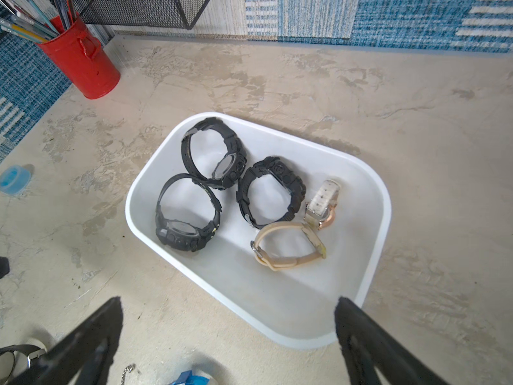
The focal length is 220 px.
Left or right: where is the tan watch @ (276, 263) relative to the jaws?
right

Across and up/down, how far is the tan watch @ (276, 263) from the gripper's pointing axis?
0.05 m to the right; 0.08 m down

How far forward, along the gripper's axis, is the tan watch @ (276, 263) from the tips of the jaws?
0.11 m

